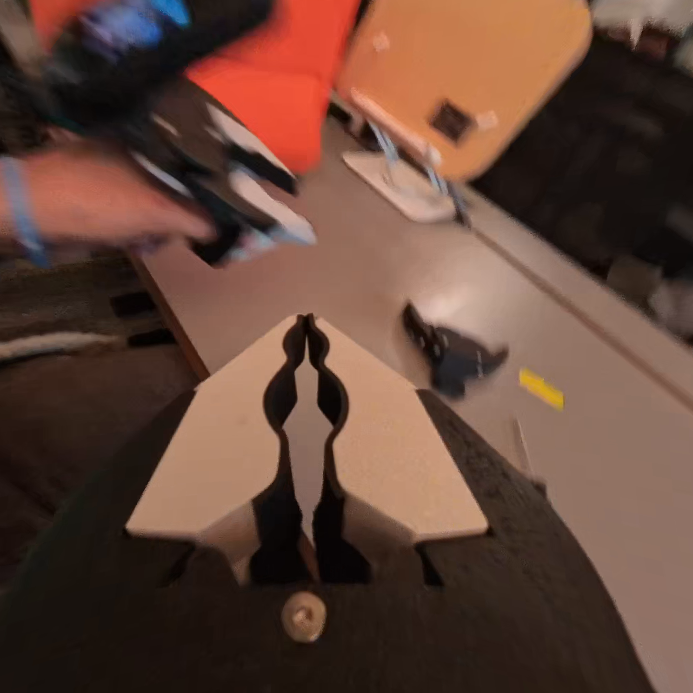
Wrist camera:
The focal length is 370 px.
distance from camera to point (443, 310) ... 52cm
camera distance difference point (181, 168) vs point (275, 459) ... 13cm
farthest of point (502, 352) and point (49, 57) ... point (502, 352)
3D distance between point (422, 154) and point (275, 459) ... 61cm
deeper object, point (422, 154) vs point (16, 216) ... point (422, 154)
point (16, 216) distance from point (49, 57) ... 8cm
point (443, 310) to point (502, 352) dist ... 10cm
